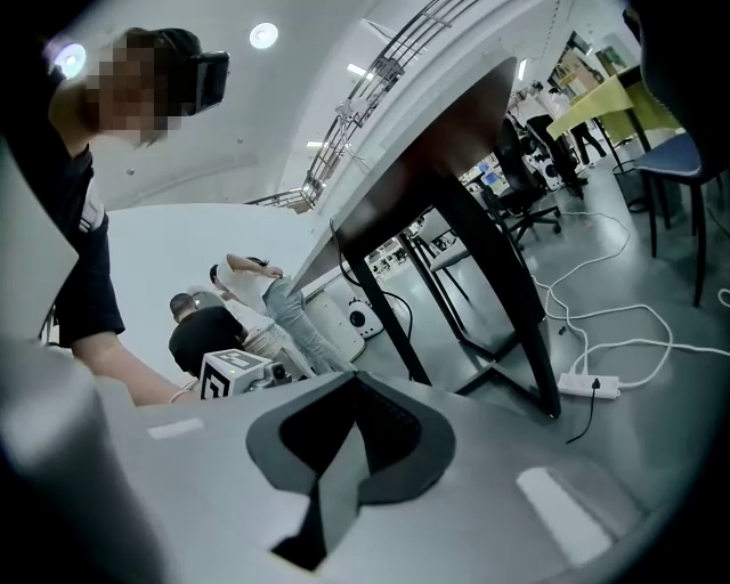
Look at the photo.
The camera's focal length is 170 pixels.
I'm checking: the table leg at (507, 275) further than 20 cm from the camera? yes
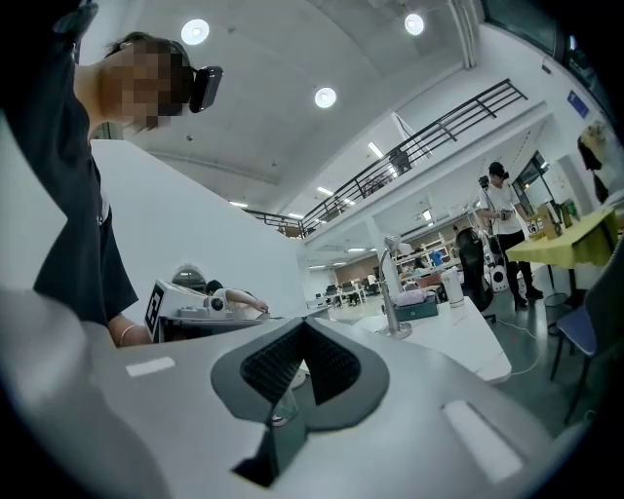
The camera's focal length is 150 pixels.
I'm checking: the thin post at (389, 298) further than 30 cm from the camera? yes
